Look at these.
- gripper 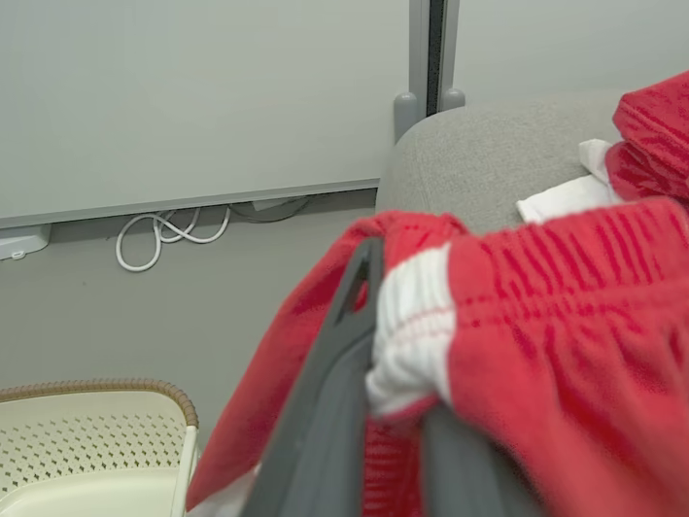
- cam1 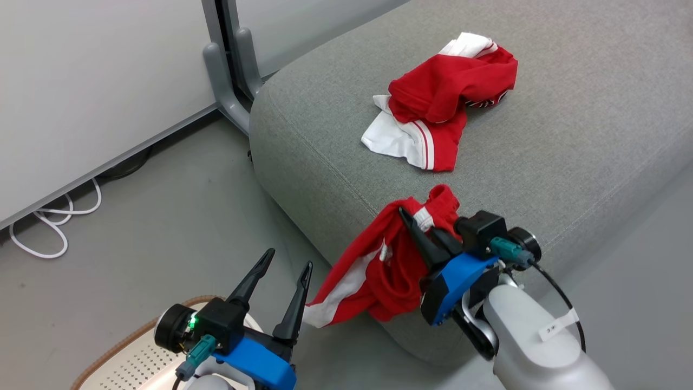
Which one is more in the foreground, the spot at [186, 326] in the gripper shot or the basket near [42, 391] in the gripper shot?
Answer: The nearer one is the basket near [42, 391] in the gripper shot.
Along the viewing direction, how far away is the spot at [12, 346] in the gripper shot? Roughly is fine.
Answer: About 75 centimetres from the camera.
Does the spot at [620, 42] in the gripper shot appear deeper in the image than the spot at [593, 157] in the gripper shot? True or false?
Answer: true
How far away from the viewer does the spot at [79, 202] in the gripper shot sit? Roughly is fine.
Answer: It's 85 centimetres away.
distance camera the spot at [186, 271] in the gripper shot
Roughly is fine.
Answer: 83 centimetres.
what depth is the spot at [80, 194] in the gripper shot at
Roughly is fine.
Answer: The camera is 83 centimetres from the spot at [80, 194] in the gripper shot.
